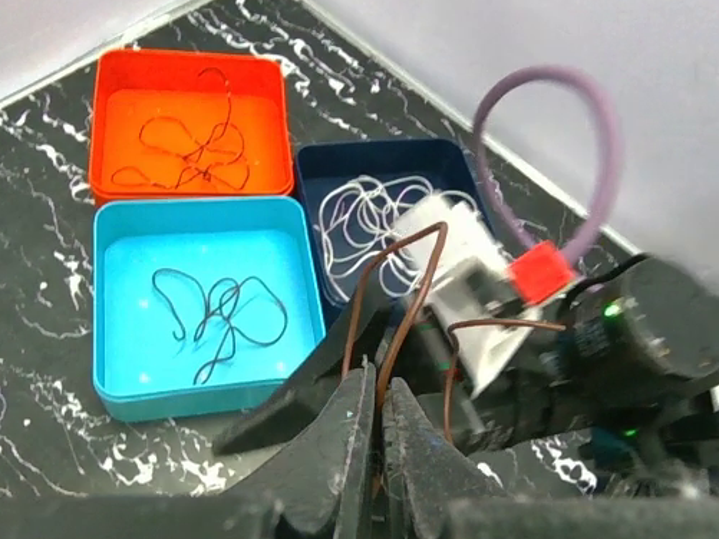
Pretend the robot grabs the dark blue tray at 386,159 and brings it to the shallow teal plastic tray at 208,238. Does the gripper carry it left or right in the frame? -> Left.
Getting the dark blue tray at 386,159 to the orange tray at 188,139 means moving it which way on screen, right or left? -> Left.
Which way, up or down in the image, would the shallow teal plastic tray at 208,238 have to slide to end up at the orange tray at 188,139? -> Up.
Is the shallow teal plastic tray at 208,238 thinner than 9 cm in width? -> No.
